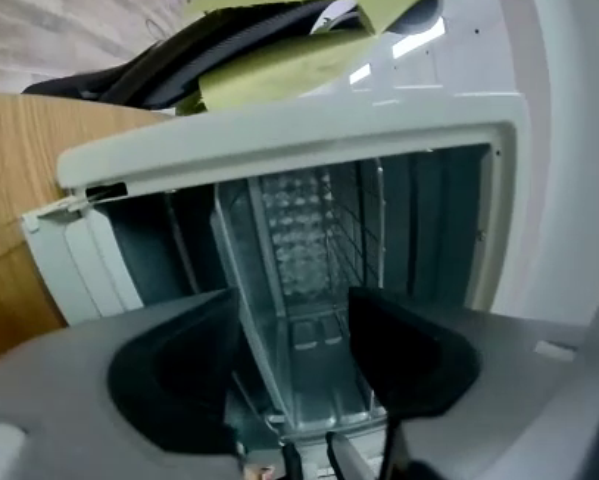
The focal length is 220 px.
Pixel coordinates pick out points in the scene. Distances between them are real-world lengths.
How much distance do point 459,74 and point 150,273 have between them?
3597 millimetres

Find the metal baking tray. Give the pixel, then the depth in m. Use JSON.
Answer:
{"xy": [298, 296], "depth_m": 0.434}

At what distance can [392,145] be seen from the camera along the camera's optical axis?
0.272 ft

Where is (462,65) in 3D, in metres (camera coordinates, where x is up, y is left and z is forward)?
(2.117, -2.167, 1.897)

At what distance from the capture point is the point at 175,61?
0.157 meters

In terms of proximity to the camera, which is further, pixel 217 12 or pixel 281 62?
pixel 281 62

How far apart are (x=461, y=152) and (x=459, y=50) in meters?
3.475

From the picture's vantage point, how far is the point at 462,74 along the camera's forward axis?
1970 mm

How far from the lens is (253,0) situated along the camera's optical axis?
0.347 feet

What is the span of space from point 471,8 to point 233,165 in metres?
3.558

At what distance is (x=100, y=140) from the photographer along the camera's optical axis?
69 mm

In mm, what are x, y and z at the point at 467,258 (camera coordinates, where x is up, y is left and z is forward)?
(-18, -115, 136)

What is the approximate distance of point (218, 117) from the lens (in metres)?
0.069

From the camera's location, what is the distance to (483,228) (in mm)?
117

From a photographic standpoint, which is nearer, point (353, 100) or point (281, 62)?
point (353, 100)

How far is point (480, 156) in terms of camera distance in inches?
3.99

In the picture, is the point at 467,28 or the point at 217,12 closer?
the point at 217,12

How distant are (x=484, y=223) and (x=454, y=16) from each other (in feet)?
11.855
